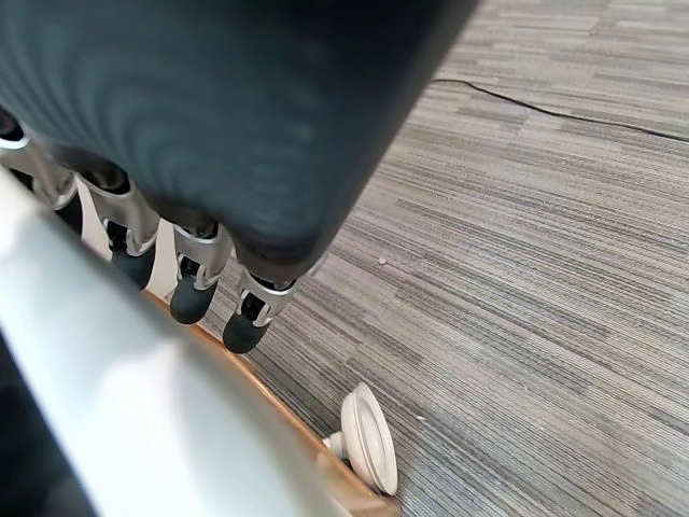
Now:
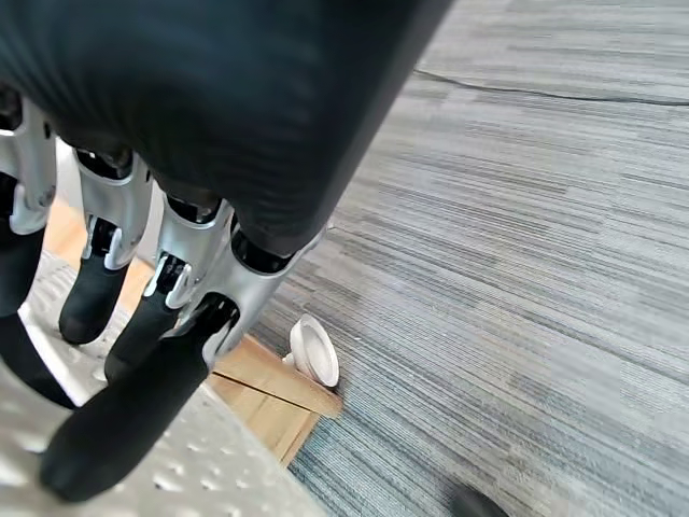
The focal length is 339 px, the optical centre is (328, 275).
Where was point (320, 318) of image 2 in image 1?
[369, 381]
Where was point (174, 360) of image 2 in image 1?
on the gripper
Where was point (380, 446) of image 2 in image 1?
out of view
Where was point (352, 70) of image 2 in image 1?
on the gripper
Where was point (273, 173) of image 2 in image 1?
on the gripper
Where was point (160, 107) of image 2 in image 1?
on the gripper
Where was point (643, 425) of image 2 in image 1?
out of view
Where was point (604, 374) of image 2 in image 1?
out of view
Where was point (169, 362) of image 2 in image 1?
on the gripper
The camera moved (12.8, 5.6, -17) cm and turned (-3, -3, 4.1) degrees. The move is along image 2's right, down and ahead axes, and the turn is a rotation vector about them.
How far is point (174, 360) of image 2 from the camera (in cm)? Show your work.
Same point in image 1: it moves with the camera, so can't triangulate
Depth by eye ≈ 8.3 cm
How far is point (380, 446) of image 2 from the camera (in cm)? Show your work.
Same point in image 1: out of view, so can't triangulate
Depth by eye ≈ 61.6 cm
